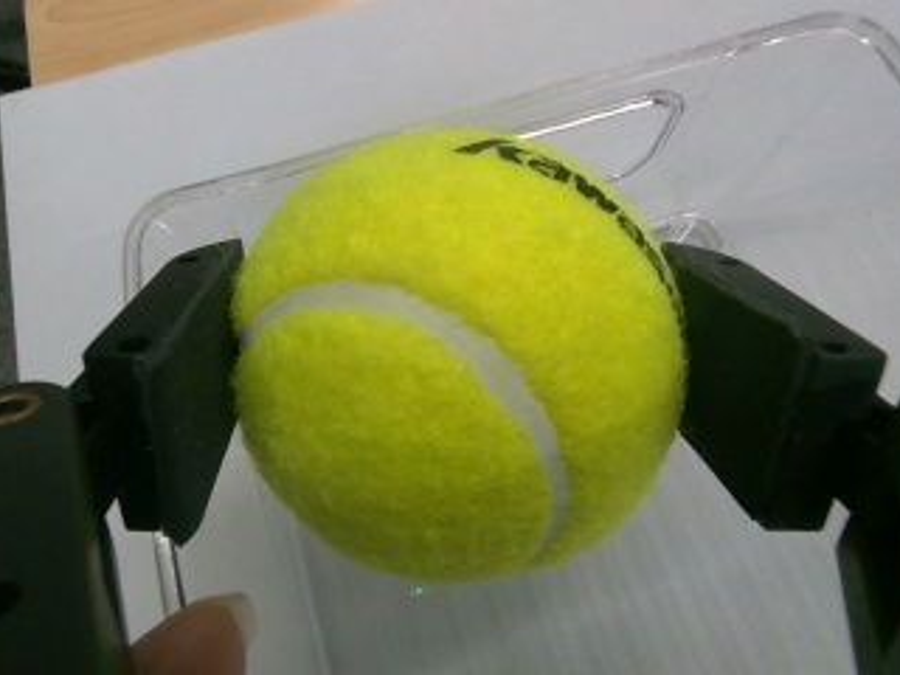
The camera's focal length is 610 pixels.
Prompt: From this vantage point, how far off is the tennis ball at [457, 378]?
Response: about 0.077 m

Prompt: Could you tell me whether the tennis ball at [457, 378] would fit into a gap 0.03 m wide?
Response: nope

